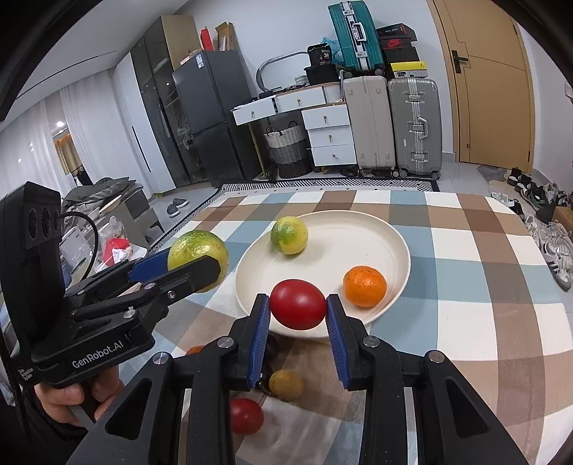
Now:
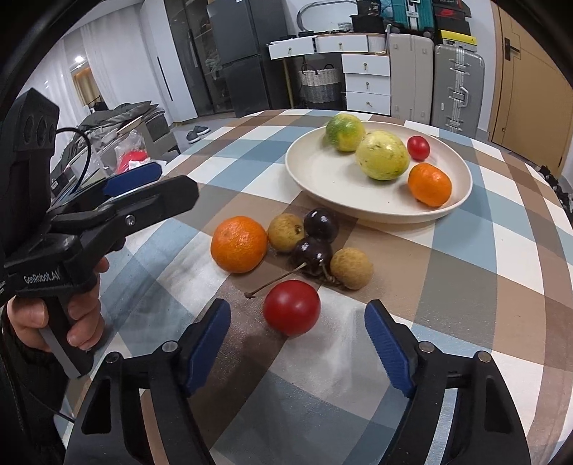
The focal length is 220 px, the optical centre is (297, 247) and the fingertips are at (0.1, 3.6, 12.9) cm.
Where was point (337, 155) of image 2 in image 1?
[284, 259]
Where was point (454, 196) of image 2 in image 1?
[393, 287]
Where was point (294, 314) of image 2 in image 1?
[244, 421]
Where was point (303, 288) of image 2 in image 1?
[250, 404]
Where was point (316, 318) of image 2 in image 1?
[260, 425]
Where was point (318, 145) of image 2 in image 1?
[267, 250]
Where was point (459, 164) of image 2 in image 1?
[400, 244]
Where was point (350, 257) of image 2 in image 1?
[279, 382]
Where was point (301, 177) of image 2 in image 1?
[251, 292]
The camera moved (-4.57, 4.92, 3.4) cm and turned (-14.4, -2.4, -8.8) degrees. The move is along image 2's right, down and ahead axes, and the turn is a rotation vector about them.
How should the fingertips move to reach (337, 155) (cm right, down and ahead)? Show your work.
Match in image 1: (284, 259)
Lens distortion: too large to triangulate
Estimated depth ≈ 22.6 cm
Right of the camera ≈ 4.5 cm
Down from the camera ≈ -10.2 cm
From the fingertips = (right, down, depth) - fingertips = (4.5, -10.2, 22.6) - (0.1, 3.6, 12.9) = (4.4, -13.8, 9.7) cm
Between the fingers? no
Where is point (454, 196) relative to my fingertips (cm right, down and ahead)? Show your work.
Match in image 1: (393, 287)
Lens distortion: too large to triangulate
Estimated depth ≈ 15.5 cm
Right of the camera ≈ 14.0 cm
Down from the camera ≈ -4.5 cm
From the fingertips = (right, down, depth) - fingertips = (14.0, -4.5, 15.5) - (0.1, 3.6, 12.9) = (13.9, -8.1, 2.6) cm
Between the fingers? no
